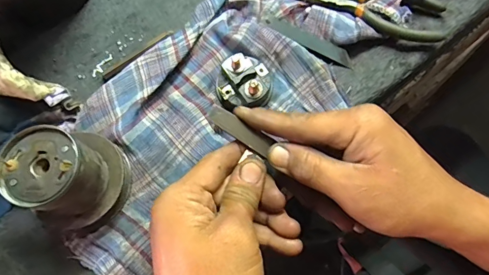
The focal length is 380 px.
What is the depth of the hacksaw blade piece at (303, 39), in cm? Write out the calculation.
Opposite edges: (265, 20), (351, 63)
True span ≈ 8.5 cm
Span in the image = √((351 − 265)² + (63 − 20)²) = 96 px
Distance from the camera = focal length × true span / span in the image = 380 × 8.5 / 96 = 33.6 cm
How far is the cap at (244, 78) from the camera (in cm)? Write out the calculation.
Opposite edges: (232, 54), (232, 111)
True span ≈ 4.6 cm
Span in the image = 111 − 54 = 57 px
Distance from the camera = focal length × true span / span in the image = 380 × 4.6 / 57 = 30.7 cm
